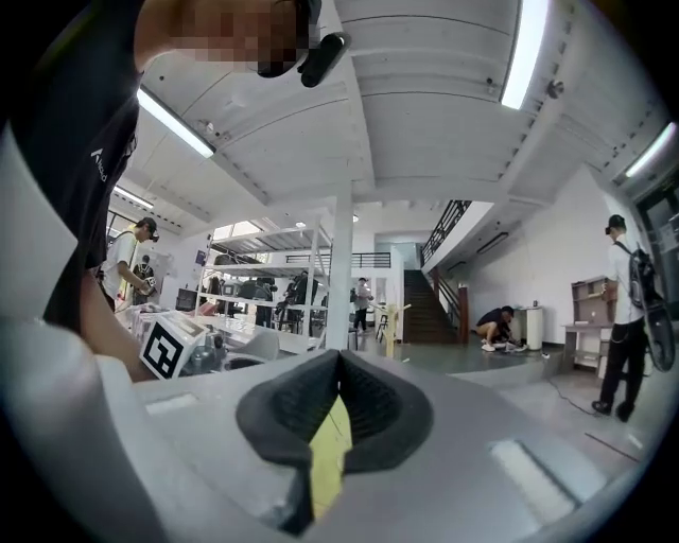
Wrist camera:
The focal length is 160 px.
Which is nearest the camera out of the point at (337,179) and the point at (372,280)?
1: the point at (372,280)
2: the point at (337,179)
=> 2
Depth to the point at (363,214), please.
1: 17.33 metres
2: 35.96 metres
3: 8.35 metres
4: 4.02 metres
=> 3
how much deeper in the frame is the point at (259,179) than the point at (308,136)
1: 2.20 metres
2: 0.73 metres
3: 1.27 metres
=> 2
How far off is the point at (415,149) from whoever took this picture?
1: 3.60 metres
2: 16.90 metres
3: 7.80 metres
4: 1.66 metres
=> 4
